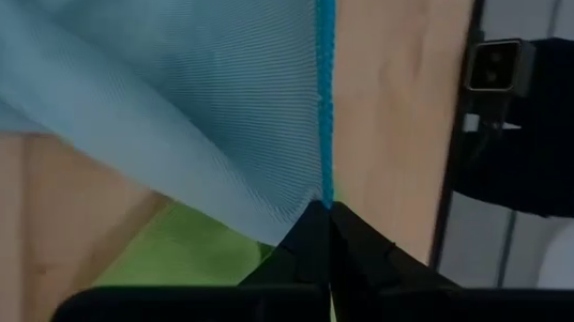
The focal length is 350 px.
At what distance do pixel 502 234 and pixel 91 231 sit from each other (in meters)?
2.221

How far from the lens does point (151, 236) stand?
0.206 m

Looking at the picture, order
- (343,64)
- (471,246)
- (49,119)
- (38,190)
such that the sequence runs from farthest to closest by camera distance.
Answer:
(471,246)
(343,64)
(38,190)
(49,119)

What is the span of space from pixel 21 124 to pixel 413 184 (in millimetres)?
298

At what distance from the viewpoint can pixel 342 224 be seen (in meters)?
0.087

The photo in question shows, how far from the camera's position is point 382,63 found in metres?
0.285

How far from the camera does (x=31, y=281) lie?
19.1 cm

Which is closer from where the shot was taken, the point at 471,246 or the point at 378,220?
the point at 378,220

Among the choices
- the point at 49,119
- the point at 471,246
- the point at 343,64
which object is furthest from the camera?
the point at 471,246

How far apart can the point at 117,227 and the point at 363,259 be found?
18.2cm

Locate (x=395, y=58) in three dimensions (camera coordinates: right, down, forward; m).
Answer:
(0.092, -0.087, 0.290)

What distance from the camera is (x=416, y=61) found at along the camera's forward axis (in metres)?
0.302

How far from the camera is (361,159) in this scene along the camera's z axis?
290 millimetres

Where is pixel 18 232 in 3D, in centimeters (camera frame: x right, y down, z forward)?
(-14.1, 3.8, 18.5)

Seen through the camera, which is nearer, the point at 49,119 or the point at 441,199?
the point at 49,119

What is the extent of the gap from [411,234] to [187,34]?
27.0 centimetres

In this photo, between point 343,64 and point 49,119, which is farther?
point 343,64

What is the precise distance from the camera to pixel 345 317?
0.081 metres

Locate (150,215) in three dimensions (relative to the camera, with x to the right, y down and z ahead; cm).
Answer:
(-8.4, 3.4, 21.6)

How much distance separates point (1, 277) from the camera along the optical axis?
0.185 m

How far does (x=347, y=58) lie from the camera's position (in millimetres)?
267

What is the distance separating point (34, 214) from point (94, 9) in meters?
0.113

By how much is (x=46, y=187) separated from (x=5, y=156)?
0.023m
